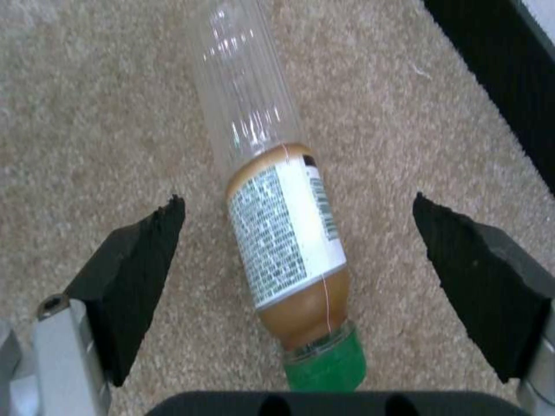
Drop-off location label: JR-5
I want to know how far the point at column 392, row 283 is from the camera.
191mm
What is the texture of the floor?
speckled, short-pile carpet
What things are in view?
bottle, gripper fingers, carpet, dark object at the edge
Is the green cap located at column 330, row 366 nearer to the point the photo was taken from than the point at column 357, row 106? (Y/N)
Y
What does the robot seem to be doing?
reaching to grasp a bottle
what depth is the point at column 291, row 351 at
134mm
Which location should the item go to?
The item should go to location JR-5.
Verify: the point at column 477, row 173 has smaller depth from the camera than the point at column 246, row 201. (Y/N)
N
